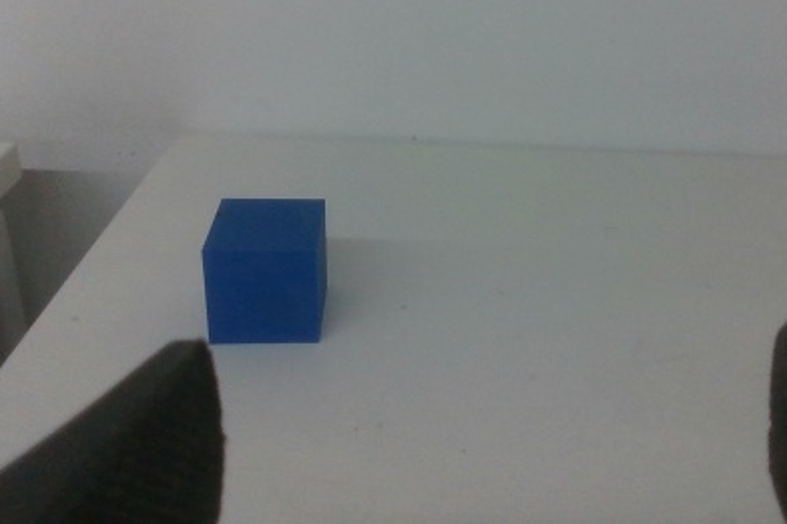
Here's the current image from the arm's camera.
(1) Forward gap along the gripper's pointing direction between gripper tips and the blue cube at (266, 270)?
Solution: 10.7 in.
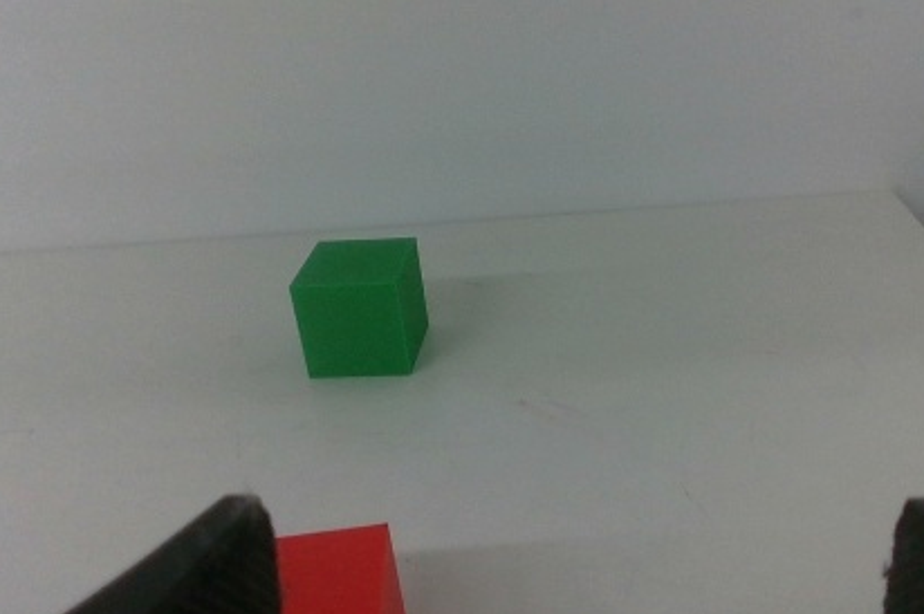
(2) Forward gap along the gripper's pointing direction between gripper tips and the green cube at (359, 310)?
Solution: 13.3 in.
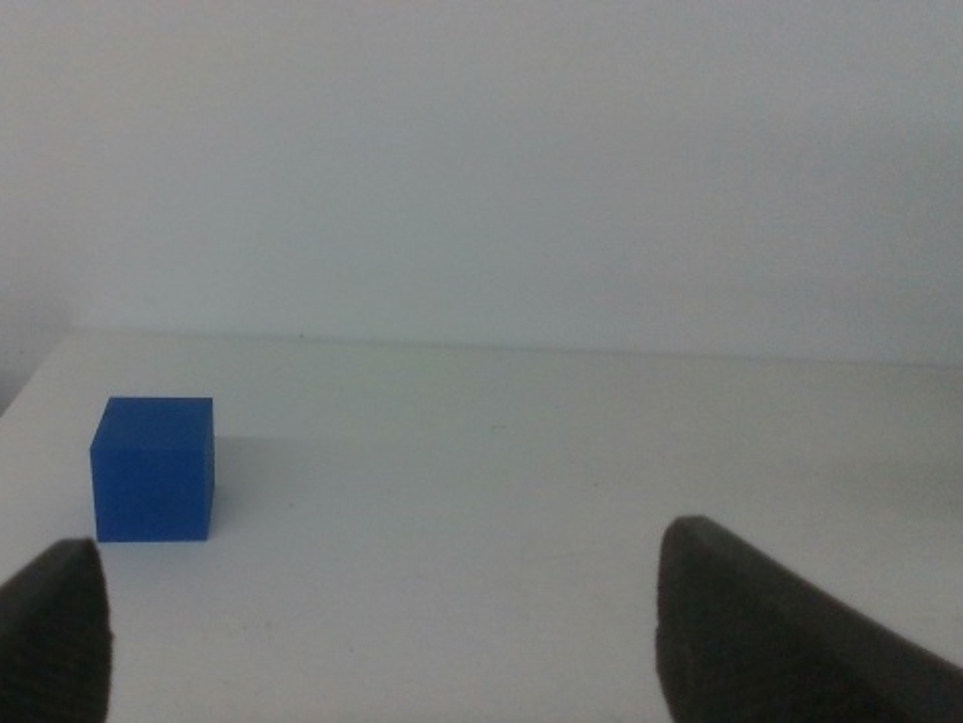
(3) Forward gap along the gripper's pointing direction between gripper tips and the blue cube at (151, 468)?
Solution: 10.7 in.
